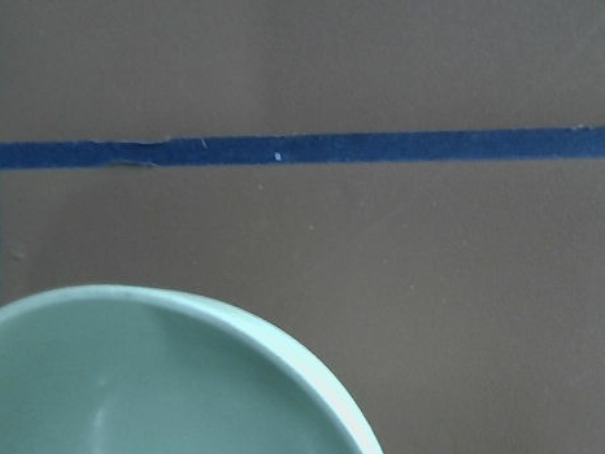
which nearer the surface at x=92, y=65 vs the surface at x=75, y=385	the surface at x=75, y=385
lens-to-surface at x=185, y=46 distance	0.216 m
sensor-to-surface at x=90, y=354 distance	0.192 m
dist the surface at x=92, y=65 to the surface at x=473, y=445	0.191 m
Euclidean the surface at x=408, y=179–the surface at x=90, y=354	0.116 m
the surface at x=27, y=441 depth estimate	0.193 m
d(the surface at x=185, y=46, the surface at x=27, y=441)	0.139 m
the surface at x=473, y=445 distance to camera	0.204 m
